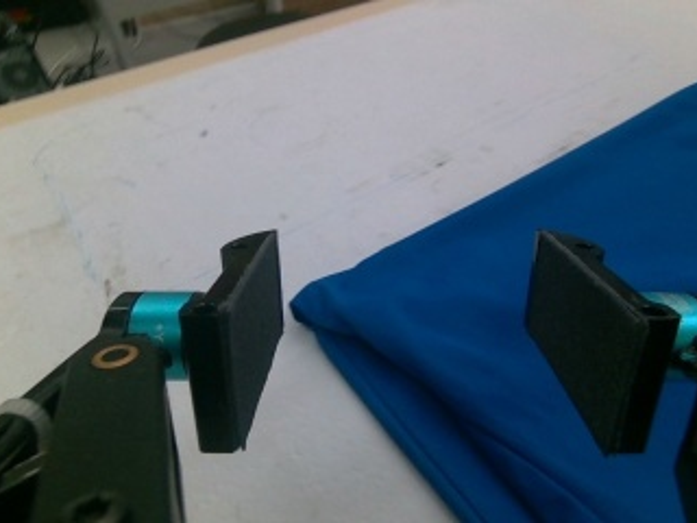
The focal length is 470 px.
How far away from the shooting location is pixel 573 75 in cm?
33.8

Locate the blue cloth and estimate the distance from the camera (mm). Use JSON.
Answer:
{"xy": [600, 205], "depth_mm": 233}

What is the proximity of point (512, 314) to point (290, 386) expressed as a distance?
0.298 ft

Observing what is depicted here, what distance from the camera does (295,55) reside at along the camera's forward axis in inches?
14.84

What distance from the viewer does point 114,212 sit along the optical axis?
252 millimetres

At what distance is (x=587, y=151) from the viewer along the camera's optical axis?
0.265m

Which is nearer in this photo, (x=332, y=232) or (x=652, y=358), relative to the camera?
(x=652, y=358)

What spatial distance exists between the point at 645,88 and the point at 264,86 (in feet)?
0.882

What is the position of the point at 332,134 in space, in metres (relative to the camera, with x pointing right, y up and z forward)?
(-0.010, 0.079, 0.295)

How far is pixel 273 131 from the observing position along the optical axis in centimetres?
30.0

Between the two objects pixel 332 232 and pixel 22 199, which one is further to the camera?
pixel 22 199

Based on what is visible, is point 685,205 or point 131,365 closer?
point 131,365

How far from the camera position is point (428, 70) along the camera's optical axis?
350 mm

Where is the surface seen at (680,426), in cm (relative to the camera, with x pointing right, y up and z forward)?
(11.2, -5.5, 15.4)

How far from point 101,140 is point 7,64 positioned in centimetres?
136.2

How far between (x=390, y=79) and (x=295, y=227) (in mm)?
165

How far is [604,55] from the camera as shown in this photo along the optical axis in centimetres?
35.8

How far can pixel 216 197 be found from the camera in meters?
0.257
